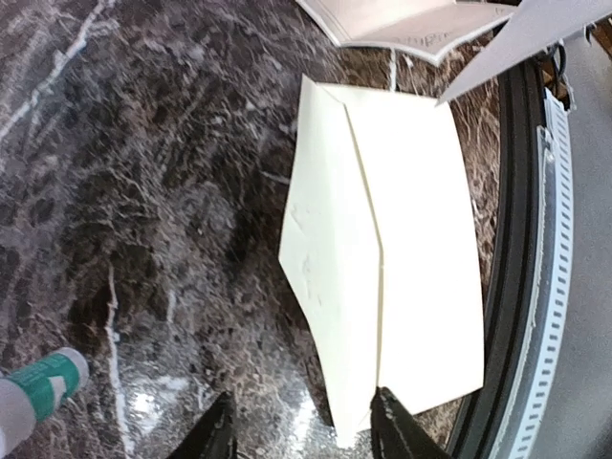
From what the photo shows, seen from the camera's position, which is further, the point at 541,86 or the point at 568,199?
the point at 541,86

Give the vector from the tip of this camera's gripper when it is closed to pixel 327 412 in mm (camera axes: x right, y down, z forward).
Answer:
(15, 52, 79)

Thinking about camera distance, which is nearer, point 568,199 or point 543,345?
point 543,345

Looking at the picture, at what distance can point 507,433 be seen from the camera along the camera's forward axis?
7.97 inches

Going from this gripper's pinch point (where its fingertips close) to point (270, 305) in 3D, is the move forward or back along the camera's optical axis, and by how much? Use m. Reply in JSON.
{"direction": "forward", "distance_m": 0.079}

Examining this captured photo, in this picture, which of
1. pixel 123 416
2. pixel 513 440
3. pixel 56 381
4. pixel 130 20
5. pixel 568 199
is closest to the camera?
pixel 56 381

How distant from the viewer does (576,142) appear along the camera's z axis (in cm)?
28.0

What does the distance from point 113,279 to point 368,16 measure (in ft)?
0.838

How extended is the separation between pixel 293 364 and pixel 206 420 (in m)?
0.103

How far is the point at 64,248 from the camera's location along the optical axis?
0.479ft

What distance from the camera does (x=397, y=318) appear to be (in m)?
0.189

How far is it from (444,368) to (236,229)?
0.163m

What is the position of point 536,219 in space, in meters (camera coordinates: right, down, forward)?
(0.213, -0.010, 0.239)

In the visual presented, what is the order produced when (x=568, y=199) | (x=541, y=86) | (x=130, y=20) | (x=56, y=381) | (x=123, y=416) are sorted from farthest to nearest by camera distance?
(x=541, y=86)
(x=568, y=199)
(x=130, y=20)
(x=123, y=416)
(x=56, y=381)

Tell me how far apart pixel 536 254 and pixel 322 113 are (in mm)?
217

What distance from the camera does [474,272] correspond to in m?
0.211

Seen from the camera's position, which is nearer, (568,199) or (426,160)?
(426,160)

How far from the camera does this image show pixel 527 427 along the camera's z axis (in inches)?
8.27

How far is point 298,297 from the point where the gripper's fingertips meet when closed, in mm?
82

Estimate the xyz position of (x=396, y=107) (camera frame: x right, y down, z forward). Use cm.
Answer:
(6.9, -8.6, 21.1)

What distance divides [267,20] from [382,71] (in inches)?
3.55

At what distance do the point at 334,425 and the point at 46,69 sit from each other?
288 mm

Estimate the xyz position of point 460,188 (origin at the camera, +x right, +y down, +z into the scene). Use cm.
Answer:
(11.8, -3.0, 21.6)

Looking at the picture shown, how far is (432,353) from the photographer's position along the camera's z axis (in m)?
0.193

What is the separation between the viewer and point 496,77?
0.831 feet

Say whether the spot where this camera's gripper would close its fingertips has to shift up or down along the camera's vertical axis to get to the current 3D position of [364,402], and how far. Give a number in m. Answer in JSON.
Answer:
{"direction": "down", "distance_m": 0.049}

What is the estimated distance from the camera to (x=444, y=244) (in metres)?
0.206
